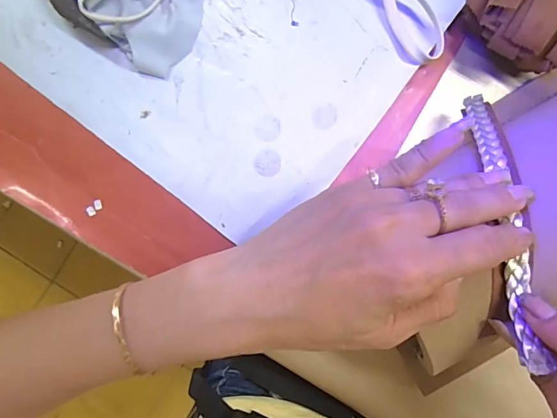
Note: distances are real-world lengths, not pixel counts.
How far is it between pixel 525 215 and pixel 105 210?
0.950 feet

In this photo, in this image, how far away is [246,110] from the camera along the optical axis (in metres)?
0.320

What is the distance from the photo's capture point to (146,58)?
0.315m

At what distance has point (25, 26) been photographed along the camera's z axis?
331 millimetres

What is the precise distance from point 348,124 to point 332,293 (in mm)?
178

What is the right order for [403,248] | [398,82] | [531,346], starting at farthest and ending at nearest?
1. [398,82]
2. [531,346]
3. [403,248]

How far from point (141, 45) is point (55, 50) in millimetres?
76

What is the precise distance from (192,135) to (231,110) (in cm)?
3.6

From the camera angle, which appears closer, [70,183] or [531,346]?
[531,346]

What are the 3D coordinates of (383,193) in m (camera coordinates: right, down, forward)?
(0.048, -0.007, 0.186)

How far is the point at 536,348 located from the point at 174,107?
28.2 cm

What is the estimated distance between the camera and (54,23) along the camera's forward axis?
12.99 inches

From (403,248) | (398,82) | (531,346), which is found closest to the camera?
(403,248)

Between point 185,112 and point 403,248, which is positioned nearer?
point 403,248

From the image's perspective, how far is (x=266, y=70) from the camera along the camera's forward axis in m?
0.319

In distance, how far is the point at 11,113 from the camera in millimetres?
335

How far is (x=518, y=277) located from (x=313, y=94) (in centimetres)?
19.4

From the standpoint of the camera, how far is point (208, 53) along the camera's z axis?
0.323m

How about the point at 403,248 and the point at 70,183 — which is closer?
the point at 403,248

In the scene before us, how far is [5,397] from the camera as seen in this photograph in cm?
19.8

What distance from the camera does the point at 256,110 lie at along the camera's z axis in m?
0.320

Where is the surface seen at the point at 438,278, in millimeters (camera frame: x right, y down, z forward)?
(63, 27, 159)

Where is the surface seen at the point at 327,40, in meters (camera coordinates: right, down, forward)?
(0.038, -0.132, 0.317)
